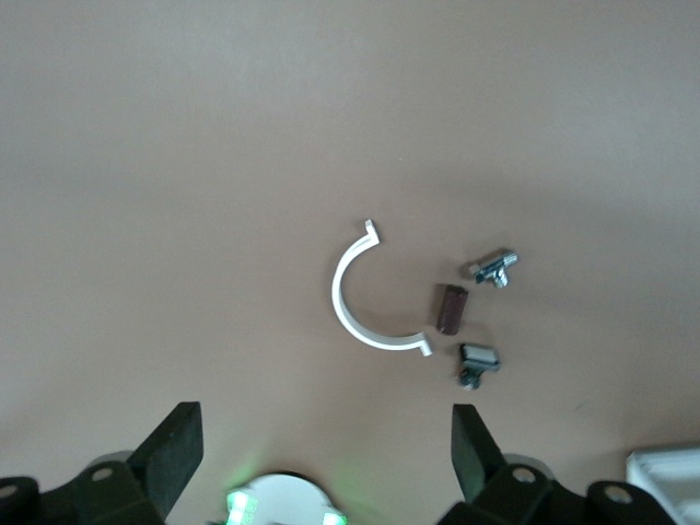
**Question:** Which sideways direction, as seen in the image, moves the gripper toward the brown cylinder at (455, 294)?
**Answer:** right

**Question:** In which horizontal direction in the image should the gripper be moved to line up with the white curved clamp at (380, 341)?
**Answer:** right

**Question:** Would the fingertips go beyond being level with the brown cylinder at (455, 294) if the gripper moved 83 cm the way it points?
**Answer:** yes

